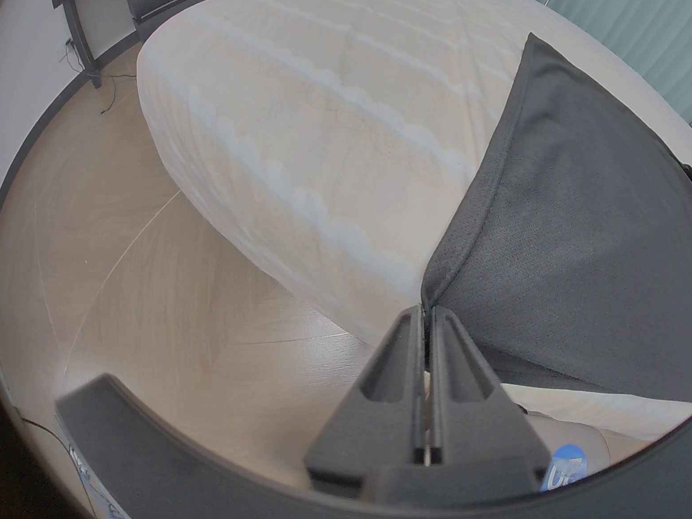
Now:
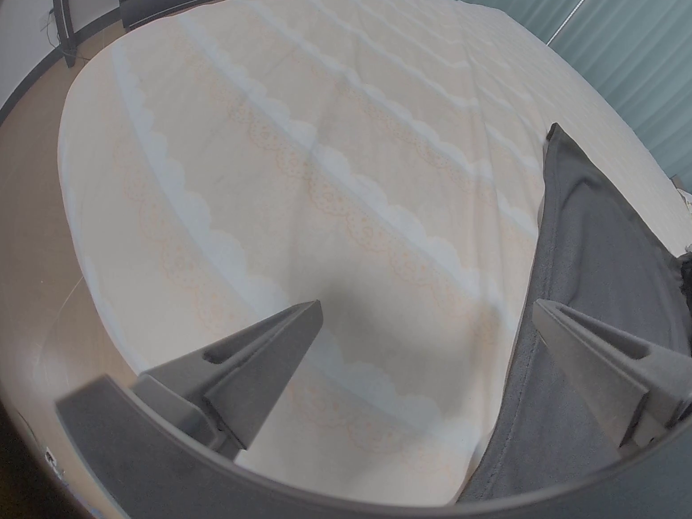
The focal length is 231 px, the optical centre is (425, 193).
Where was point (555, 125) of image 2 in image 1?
[530, 34]
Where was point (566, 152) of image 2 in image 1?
[542, 52]
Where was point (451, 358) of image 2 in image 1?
[446, 116]
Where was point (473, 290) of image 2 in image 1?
[459, 91]
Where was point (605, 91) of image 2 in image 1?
[608, 43]
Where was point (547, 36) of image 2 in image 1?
out of view
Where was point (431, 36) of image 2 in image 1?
out of view
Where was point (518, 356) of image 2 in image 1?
[501, 129]
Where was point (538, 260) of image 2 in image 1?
[513, 91]
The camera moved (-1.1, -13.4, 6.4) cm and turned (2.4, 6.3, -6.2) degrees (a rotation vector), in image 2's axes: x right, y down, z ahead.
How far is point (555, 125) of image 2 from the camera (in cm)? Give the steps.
Same point in image 1: (530, 34)
Lens distortion: too large to triangulate
Depth by eye ~ 27.8 cm
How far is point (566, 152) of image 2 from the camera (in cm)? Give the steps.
Same point in image 1: (542, 52)
Lens distortion: too large to triangulate
Depth by eye ~ 26.3 cm
